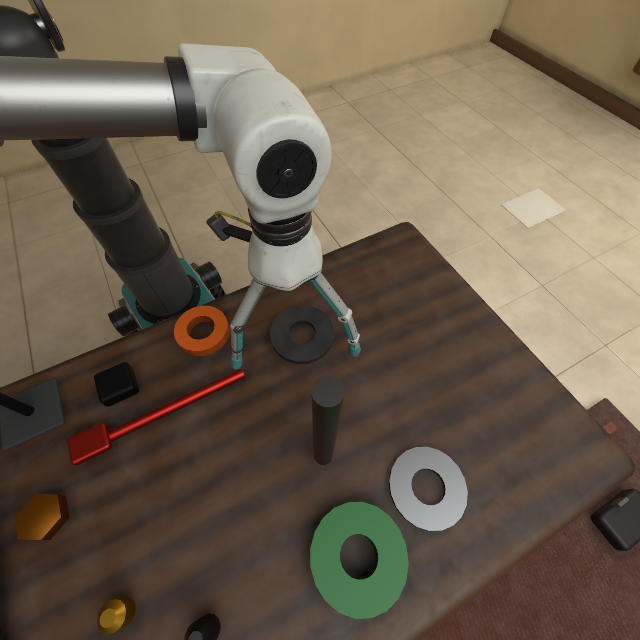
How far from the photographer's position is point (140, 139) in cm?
222.8

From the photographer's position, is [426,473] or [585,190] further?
[585,190]

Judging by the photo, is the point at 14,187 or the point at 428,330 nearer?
the point at 428,330

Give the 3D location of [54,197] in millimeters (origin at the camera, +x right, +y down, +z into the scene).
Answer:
(-1430, -660, 1954)

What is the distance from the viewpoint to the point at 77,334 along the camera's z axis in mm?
1521

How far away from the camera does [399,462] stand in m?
0.484

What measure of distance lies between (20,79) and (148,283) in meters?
0.756

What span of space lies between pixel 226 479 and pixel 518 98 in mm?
3057

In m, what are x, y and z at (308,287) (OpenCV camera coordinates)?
(-0.020, -0.058, 0.642)

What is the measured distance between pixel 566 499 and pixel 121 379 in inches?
24.60

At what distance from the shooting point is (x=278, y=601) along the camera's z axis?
0.413 m

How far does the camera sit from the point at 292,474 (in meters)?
0.483

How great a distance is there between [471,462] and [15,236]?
7.379ft

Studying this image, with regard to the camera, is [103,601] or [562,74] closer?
[103,601]

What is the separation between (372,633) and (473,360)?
37.7 cm

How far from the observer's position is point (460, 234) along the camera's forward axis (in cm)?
183.3

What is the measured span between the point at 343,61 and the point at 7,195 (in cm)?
221.6

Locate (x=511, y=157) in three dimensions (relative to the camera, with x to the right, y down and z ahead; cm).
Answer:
(114.1, -96.9, 216.1)

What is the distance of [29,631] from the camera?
0.398 meters

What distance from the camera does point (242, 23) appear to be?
2037 mm

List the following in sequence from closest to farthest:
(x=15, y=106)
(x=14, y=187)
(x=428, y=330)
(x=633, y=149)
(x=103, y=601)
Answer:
(x=15, y=106) → (x=103, y=601) → (x=428, y=330) → (x=14, y=187) → (x=633, y=149)

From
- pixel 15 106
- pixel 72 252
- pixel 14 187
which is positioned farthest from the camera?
pixel 14 187

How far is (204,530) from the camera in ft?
1.472
